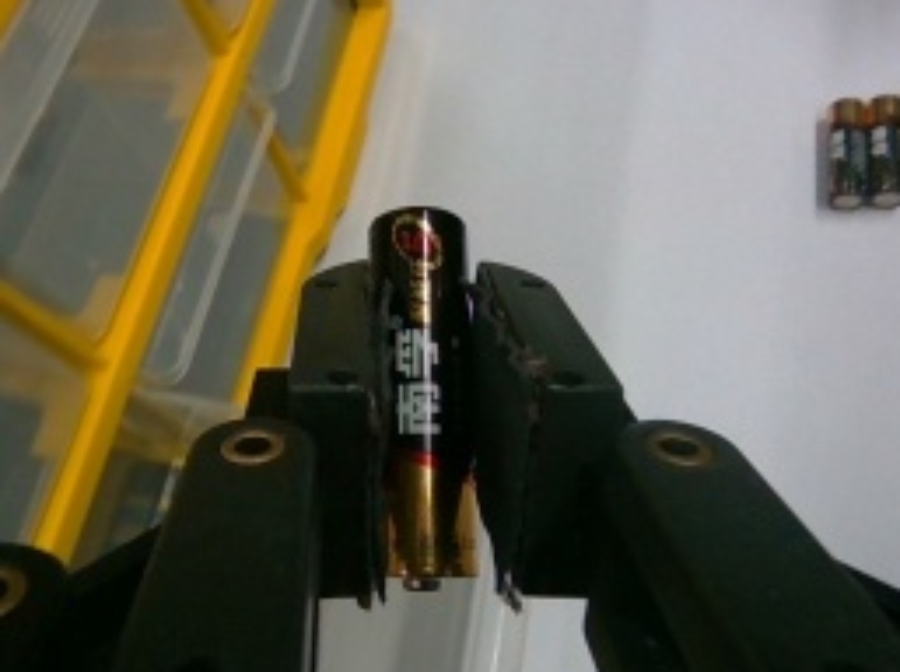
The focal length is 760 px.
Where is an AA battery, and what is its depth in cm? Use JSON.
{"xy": [418, 260], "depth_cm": 10.1}
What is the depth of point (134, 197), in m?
0.236
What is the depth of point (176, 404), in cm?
24.2
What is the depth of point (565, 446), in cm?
7.6
